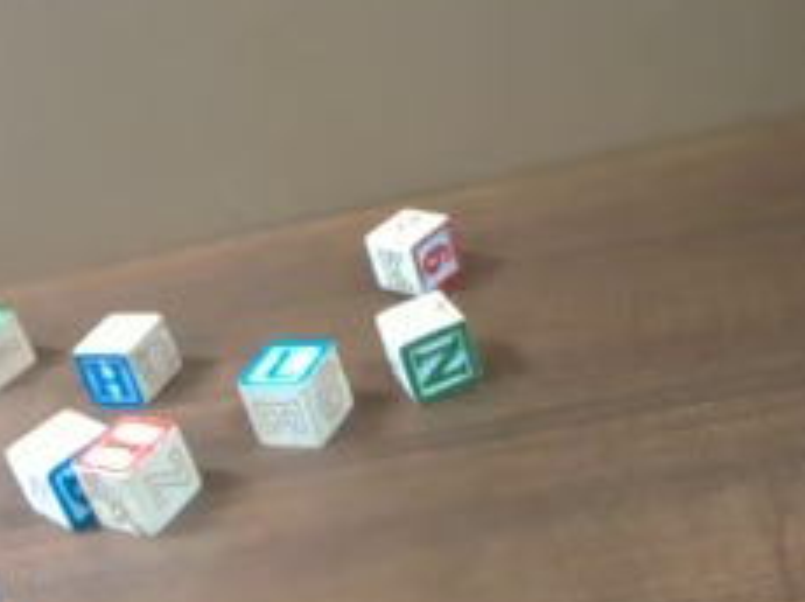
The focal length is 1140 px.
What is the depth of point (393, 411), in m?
0.46
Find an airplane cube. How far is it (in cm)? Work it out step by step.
Pixel: (295, 397)
Opposite edges: (243, 393), (348, 393)
Apparent span = 348 - 243 = 105 px
Physical span ≈ 4.0 cm
Distance = focal length × physical span / apparent span = 1140 × 4.0 / 105 = 43.4 cm
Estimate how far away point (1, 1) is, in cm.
59.8
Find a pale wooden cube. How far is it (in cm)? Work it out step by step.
Pixel: (141, 474)
Opposite edges: (95, 515), (181, 438)
Apparent span = √((181 - 95)² + (515 - 438)²) = 115 px
Physical span ≈ 4.3 cm
Distance = focal length × physical span / apparent span = 1140 × 4.3 / 115 = 42.6 cm
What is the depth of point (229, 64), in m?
0.62
